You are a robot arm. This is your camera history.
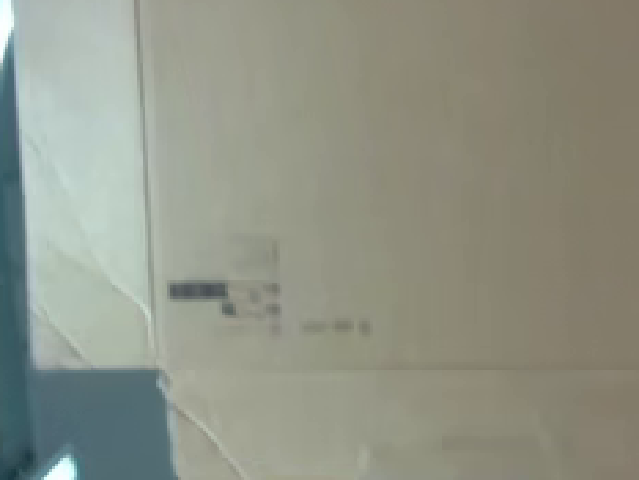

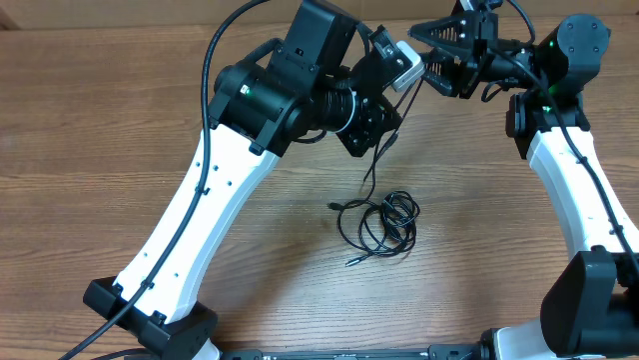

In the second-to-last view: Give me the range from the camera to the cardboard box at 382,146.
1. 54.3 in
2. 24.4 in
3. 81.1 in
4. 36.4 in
4.
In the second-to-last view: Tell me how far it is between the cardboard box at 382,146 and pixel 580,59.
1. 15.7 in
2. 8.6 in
2.
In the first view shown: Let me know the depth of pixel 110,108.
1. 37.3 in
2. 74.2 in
1.
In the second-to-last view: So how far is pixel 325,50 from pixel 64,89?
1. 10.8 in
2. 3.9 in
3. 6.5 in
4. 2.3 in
1.
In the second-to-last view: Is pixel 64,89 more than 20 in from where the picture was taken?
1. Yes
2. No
1.
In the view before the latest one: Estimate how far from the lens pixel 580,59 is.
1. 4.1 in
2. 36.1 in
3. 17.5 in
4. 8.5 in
2.
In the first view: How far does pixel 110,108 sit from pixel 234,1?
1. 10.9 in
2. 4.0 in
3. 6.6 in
3.
